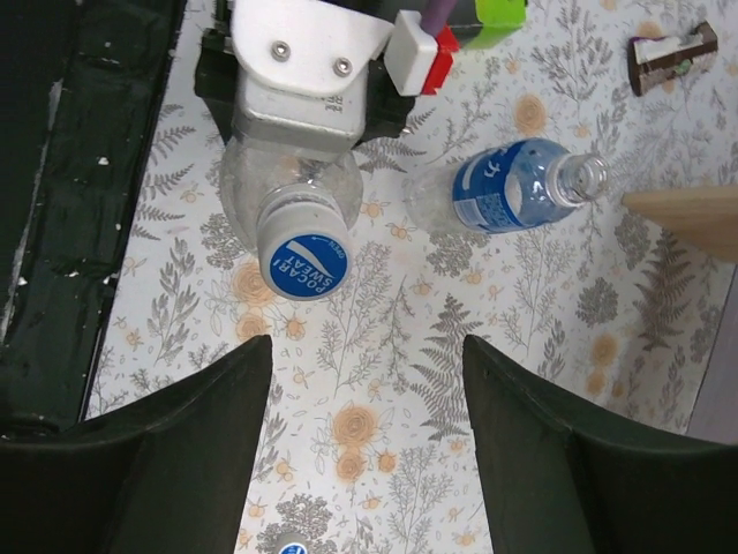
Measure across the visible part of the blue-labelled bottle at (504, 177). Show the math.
Real size ≈ 5.8 cm
Edge pixels: (496, 148), (518, 229)
Size in the image = √((518 - 496)² + (229 - 148)²) = 84 px
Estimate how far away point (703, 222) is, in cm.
47.9
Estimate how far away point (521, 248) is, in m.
0.486
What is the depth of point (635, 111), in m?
0.512
